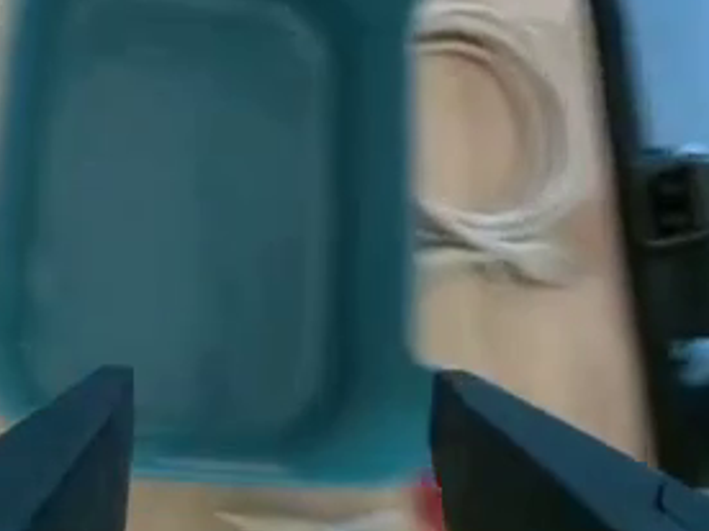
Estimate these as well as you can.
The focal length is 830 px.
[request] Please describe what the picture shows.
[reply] The picture shows an empty teal tray on a light brown surface between two dark gripper fingers, with a coiled white cable and a partly visible black object to its right and a small red item near the bottom.
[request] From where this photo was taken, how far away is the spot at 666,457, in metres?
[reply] The camera is 0.496 m from the spot at 666,457.
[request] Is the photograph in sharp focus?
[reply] No, the photograph is noticeably blurred, and fine details are difficult to discern.
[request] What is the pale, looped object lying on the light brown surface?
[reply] It appears to be a coiled white cable or cord.
